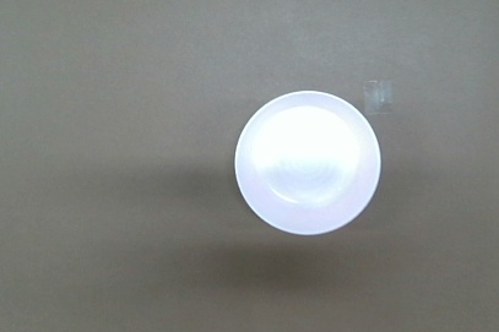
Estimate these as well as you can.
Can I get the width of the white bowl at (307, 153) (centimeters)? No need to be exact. approximately 13 cm
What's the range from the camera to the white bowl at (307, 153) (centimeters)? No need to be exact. approximately 43 cm
